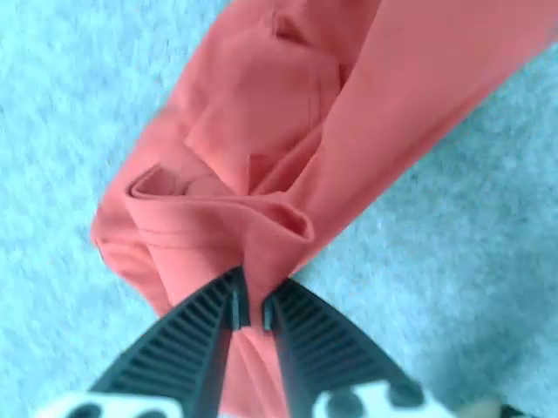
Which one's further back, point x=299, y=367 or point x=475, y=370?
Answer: point x=475, y=370
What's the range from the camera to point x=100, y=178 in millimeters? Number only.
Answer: 252
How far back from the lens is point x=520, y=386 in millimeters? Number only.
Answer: 230
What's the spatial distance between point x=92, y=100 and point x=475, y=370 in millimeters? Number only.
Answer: 283
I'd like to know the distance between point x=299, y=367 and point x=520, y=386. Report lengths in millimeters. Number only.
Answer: 209
